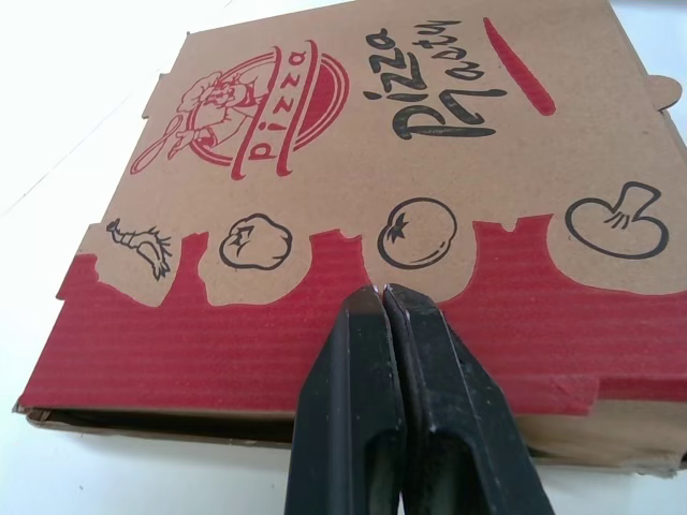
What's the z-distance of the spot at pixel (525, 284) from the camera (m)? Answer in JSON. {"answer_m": 0.098}
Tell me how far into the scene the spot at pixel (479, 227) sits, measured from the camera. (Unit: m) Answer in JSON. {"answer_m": 0.111}
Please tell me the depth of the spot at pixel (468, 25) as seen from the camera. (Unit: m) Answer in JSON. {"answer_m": 0.159}
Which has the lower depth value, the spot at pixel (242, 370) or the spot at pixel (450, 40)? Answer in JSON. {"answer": "spot at pixel (242, 370)"}
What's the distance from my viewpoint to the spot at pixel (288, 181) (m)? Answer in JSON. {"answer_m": 0.135}
